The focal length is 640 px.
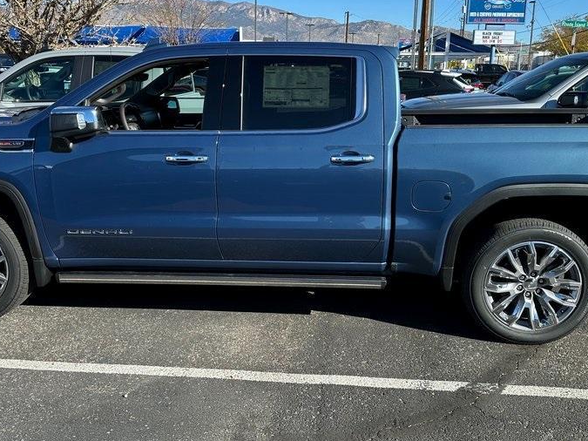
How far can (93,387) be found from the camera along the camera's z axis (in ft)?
11.8

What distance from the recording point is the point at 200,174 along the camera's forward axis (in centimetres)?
398

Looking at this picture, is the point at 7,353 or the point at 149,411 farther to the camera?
the point at 7,353

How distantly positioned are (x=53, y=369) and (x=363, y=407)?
1.84m

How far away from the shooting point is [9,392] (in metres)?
3.52

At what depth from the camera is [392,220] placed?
3.99 metres

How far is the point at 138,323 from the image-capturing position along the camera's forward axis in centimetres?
443

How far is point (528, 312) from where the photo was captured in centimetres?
410

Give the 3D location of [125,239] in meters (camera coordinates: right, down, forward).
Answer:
(-1.10, 0.12, 4.16)

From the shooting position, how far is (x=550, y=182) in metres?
3.82

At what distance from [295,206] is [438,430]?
5.13 feet

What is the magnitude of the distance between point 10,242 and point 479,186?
3043 millimetres

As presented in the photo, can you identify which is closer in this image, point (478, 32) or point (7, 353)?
point (7, 353)

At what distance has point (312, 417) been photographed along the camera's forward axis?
3303 millimetres

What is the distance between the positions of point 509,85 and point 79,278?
6.31m

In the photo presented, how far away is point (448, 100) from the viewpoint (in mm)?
7776

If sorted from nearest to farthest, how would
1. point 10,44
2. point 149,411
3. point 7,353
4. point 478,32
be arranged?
point 149,411
point 7,353
point 10,44
point 478,32

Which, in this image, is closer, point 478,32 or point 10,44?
point 10,44

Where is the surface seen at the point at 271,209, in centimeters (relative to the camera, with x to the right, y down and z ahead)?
(-14, -7, 402)

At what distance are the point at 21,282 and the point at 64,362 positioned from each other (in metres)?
0.75

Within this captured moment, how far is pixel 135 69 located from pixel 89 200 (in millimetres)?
914

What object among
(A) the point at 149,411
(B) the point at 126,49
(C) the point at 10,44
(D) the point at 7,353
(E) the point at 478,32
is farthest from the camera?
(E) the point at 478,32

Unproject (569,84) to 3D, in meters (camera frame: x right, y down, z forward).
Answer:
(3.05, -1.51, 7.02)
